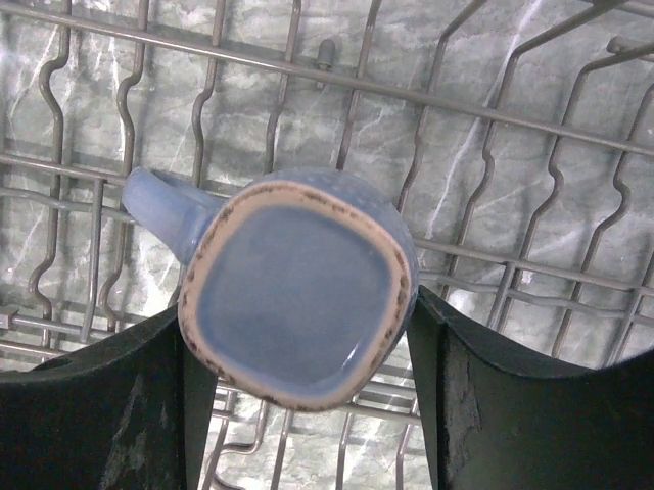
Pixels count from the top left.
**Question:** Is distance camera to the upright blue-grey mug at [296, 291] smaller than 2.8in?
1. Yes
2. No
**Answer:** 2.

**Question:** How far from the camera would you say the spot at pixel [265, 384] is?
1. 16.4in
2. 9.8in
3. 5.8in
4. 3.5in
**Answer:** 4.

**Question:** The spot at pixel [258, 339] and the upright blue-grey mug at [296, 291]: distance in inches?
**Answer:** 0.5in.

